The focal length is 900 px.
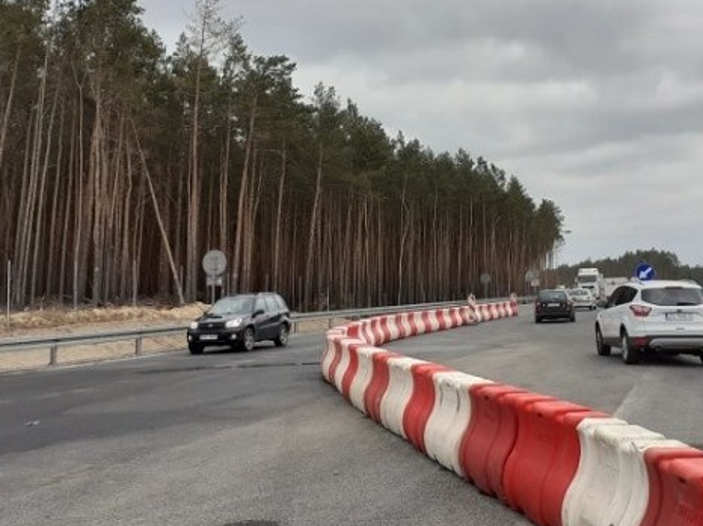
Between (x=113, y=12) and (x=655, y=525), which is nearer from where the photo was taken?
(x=655, y=525)

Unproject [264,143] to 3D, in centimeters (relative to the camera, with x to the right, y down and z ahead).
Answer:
(-548, -758, 5678)

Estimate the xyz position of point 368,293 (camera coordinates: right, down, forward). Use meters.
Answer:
(1.55, 2.55, 78.30)

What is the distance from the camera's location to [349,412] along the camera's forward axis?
504 inches

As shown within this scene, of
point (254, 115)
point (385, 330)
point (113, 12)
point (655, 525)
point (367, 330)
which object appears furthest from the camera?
point (254, 115)

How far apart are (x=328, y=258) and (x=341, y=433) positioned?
6397 cm

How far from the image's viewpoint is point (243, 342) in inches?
1051

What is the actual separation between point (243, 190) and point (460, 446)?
4571 centimetres

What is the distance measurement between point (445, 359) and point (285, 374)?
160 inches

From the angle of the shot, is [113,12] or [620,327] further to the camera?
[113,12]

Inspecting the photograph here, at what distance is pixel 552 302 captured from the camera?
4179cm

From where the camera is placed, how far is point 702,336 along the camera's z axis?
18.3m

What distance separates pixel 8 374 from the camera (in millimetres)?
21780

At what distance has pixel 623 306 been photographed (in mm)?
19806

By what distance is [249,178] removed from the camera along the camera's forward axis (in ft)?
184

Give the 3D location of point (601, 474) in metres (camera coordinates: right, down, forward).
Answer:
(1.52, 1.28, 5.52)

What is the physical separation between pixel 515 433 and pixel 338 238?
70.8 m

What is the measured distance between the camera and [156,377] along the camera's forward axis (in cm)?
1926

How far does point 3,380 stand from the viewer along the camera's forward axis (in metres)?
20.0

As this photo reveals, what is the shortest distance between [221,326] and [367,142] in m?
42.9

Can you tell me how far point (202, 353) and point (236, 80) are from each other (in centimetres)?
2922

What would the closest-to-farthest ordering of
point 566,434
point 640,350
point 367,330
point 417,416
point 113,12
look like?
1. point 566,434
2. point 417,416
3. point 640,350
4. point 367,330
5. point 113,12

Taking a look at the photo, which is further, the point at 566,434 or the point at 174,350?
the point at 174,350
